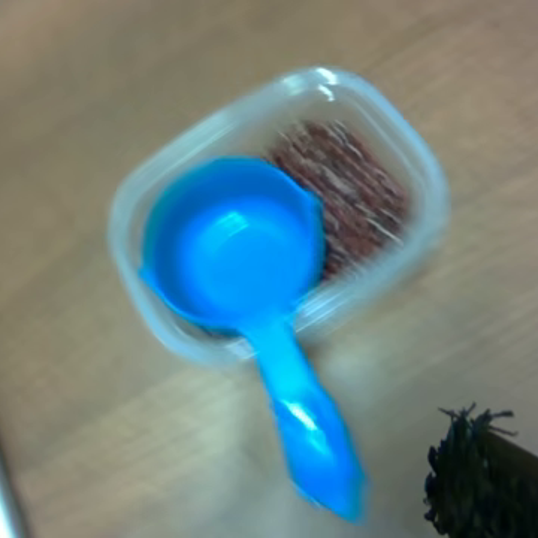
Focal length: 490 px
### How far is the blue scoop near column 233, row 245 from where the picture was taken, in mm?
278 millimetres

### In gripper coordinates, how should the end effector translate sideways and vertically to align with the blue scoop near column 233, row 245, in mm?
13 millimetres right, then 33 millimetres down

